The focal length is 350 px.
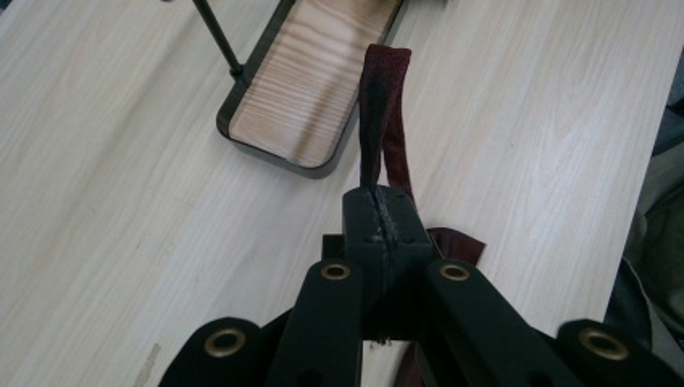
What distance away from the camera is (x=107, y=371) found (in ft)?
0.849

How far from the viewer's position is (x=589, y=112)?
286 millimetres

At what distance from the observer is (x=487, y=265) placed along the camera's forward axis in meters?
0.261

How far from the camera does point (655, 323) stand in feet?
0.939

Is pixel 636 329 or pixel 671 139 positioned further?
pixel 671 139

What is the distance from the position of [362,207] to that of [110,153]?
0.935ft

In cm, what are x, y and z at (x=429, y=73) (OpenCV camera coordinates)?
(7.8, -10.4, 30.4)

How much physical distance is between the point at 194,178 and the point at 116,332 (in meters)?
0.132

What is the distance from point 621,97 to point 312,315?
343 mm

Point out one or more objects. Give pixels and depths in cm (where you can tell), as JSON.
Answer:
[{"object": "strap", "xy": [384, 113]}, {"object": "tray", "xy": [312, 89], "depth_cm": 29.4}]

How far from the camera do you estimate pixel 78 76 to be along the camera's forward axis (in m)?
0.323

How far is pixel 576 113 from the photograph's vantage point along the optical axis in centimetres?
28.6

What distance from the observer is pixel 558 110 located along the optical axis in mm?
288

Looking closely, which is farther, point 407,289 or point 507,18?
point 507,18

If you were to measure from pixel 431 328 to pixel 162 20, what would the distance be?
0.376 meters

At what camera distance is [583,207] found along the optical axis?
267mm

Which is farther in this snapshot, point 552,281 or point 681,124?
point 681,124

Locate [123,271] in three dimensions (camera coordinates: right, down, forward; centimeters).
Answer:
(-17.3, 6.3, 27.6)
